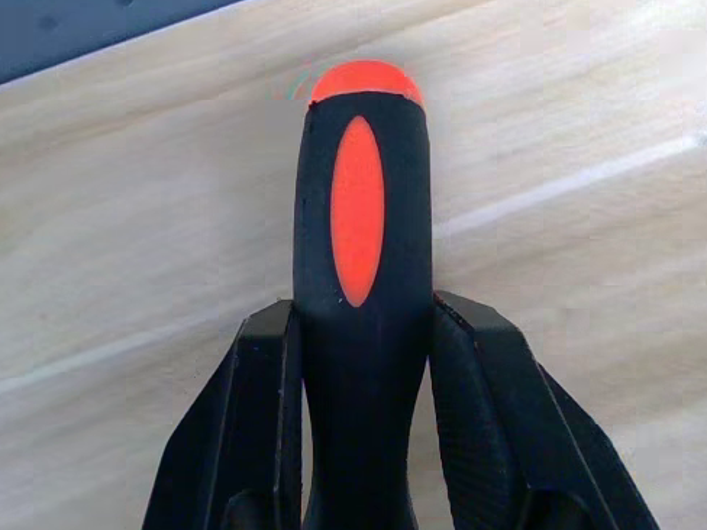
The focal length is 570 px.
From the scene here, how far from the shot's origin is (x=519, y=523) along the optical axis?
2.49 inches

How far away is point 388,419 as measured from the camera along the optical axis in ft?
0.30

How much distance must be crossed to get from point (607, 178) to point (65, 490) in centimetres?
14.5

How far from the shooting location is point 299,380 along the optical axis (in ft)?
0.27

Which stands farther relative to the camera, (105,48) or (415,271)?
(105,48)

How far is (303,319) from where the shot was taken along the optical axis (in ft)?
0.30

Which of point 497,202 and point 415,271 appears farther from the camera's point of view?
point 497,202

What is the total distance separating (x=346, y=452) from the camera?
0.09 meters

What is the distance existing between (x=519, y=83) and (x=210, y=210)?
0.08 m

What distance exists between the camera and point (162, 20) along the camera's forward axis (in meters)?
0.15

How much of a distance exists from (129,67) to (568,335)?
13.1 cm

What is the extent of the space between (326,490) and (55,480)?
0.07 m

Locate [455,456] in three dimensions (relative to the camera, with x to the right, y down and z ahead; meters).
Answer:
(0.014, 0.027, 0.082)

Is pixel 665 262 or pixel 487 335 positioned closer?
pixel 487 335

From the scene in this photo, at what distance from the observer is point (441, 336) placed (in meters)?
0.09

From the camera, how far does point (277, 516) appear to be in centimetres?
6.1

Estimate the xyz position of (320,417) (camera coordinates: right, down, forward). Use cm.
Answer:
(-0.5, 2.4, 9.1)
